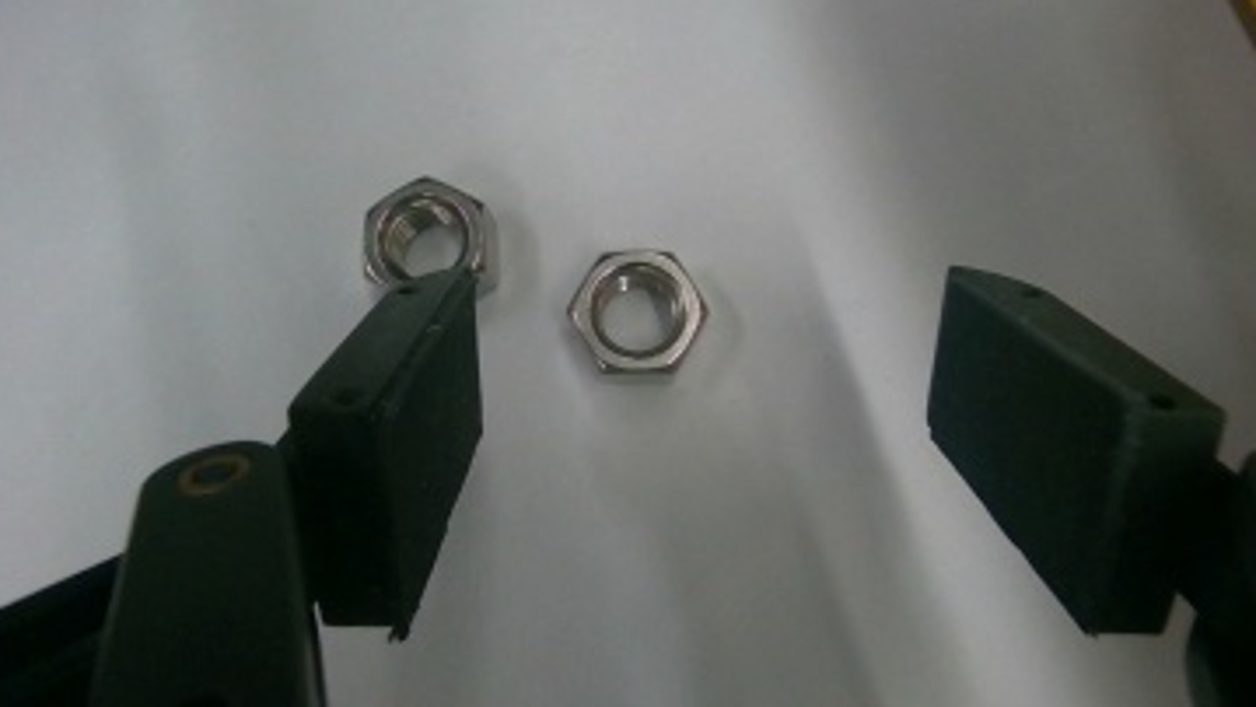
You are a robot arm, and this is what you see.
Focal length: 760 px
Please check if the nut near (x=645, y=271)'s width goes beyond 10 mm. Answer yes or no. Yes
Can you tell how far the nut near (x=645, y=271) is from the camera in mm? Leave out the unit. 125
